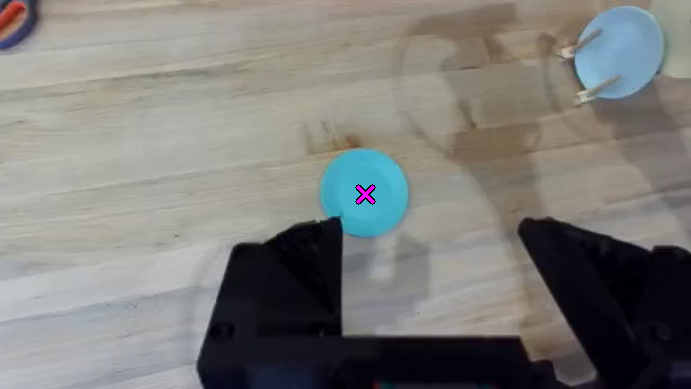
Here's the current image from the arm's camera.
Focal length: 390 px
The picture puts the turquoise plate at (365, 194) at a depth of 512 mm.
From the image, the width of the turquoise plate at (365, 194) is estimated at 116 mm.
